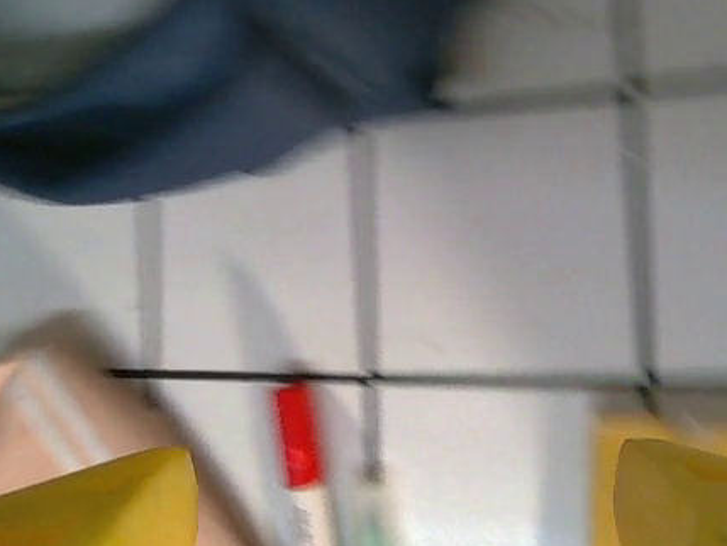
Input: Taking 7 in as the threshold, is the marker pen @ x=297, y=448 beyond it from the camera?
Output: yes
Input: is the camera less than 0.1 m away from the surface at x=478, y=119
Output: no
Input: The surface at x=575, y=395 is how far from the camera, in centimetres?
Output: 23.3 cm
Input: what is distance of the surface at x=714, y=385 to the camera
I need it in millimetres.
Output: 218 mm
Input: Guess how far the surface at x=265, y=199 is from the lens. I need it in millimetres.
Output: 273 mm
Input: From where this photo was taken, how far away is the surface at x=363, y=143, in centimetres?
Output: 25.8 cm
